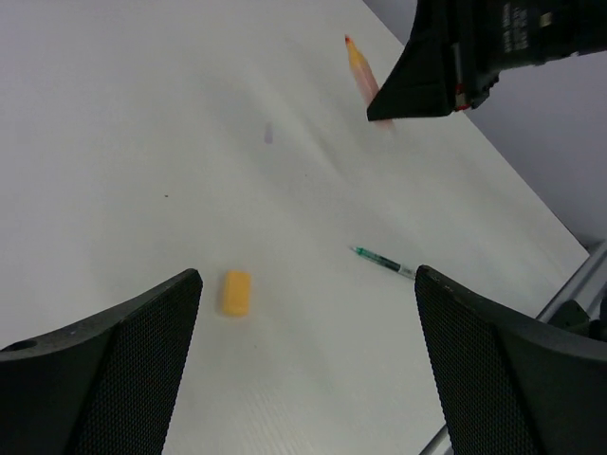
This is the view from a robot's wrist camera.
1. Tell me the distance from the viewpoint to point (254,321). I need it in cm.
35.1 centimeters
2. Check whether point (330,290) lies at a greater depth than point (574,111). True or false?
false
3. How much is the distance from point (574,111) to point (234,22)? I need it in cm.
56.7 centimeters
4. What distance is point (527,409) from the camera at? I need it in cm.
7.1 centimeters
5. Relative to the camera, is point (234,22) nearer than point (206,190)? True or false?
false
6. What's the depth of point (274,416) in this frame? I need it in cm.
31.7 centimeters
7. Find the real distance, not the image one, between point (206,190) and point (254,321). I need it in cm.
15.2 centimeters
